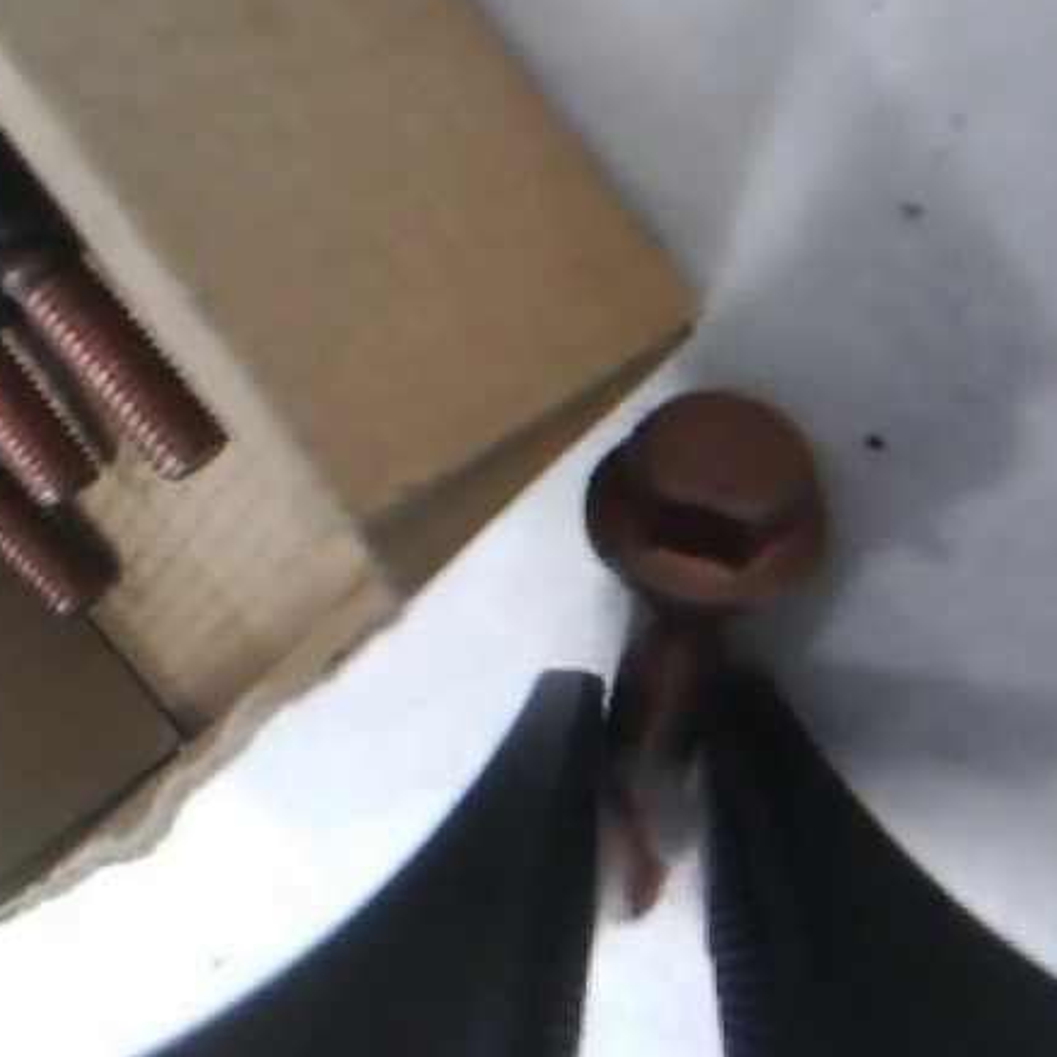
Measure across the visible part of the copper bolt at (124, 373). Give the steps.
True size ~ 3.3 cm
Endpoints: (22, 249), (202, 466)
Size in pixels = sqrt((202 - 22)**2 + (466 - 249)**2) = 282 px
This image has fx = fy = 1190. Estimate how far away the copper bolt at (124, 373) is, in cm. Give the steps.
Depth = focal length * true size / size in pixels = 1190 * 3.3 / 282 = 13.9 cm
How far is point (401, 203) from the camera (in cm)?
8.4
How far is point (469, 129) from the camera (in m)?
0.093
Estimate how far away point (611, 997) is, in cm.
16.1
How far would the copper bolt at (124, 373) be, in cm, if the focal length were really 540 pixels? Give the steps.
Depth = focal length * true size / size in pixels = 540 * 3.3 / 282 = 6.3 cm
